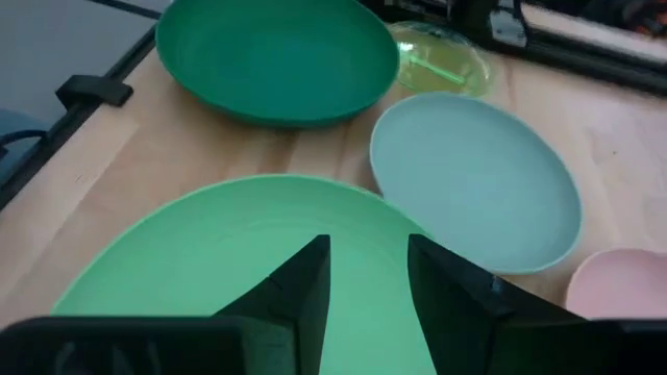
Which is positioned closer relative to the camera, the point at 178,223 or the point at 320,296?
the point at 320,296

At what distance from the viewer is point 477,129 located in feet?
1.160

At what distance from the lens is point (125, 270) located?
193mm

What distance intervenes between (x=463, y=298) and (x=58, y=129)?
1.077ft

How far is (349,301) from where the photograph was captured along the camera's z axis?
224mm

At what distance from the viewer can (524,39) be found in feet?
1.514

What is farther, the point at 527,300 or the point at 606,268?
the point at 606,268

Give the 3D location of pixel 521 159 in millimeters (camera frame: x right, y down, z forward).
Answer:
(189, -31, 338)

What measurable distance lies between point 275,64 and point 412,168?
185mm

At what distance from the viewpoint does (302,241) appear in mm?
239

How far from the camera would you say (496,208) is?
30.1cm

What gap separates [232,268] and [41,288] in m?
0.114

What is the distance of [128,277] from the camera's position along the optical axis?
0.636 ft

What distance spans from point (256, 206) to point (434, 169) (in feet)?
0.554

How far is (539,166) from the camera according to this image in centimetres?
33.2

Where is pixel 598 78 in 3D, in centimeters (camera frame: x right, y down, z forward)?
(37.5, -15.9, 47.3)

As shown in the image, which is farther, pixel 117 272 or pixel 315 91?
pixel 315 91

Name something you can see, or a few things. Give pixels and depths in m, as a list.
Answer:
- light green plate [189,261]: 0.214 m
- mint plate [474,193]: 0.308 m
